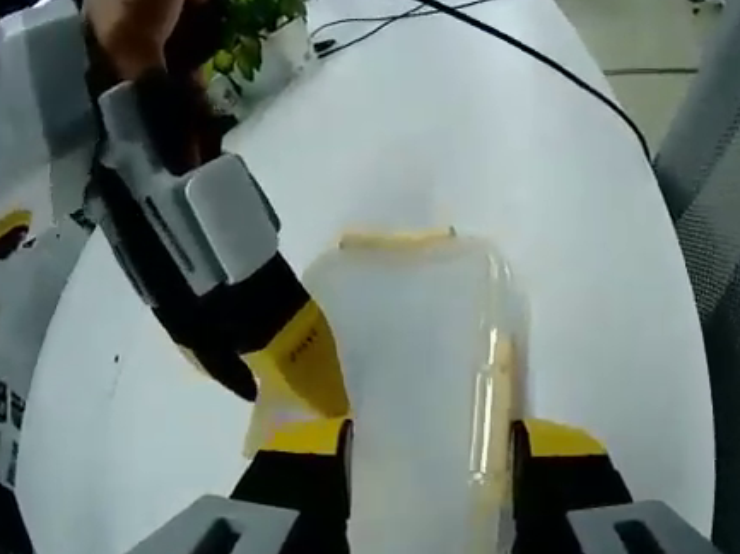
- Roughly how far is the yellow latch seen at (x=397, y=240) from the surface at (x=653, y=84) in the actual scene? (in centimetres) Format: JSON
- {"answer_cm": 197.2}
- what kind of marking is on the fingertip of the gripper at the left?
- small dark lettering
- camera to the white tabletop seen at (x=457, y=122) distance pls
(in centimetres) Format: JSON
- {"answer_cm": 32.7}
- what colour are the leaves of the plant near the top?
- green
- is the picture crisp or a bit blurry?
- a bit blurry
